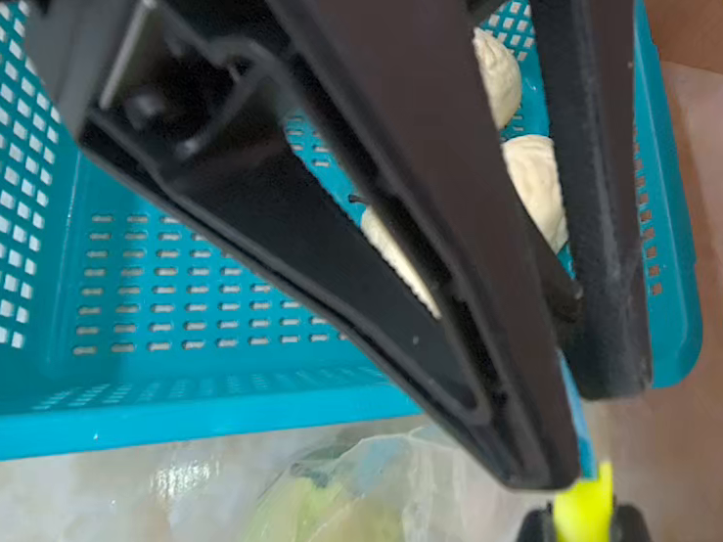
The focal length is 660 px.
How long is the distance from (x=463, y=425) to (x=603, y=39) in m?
0.06

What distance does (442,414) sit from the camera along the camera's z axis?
111mm

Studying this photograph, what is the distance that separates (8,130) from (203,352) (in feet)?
0.43

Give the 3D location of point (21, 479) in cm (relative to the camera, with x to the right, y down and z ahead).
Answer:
(-14.2, 8.4, 37.4)

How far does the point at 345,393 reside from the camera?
0.30m

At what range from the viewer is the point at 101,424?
286 mm

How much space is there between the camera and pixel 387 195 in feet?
0.27

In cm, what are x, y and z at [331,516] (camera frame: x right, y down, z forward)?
(-0.9, 11.5, 37.5)

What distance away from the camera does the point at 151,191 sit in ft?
0.38

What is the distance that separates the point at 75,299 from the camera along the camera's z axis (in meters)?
0.39

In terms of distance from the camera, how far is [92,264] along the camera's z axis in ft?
1.31

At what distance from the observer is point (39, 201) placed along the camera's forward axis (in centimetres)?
38.1

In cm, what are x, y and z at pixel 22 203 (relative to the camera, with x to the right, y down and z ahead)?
(-14.7, -3.3, 36.8)

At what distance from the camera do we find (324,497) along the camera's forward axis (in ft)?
1.24
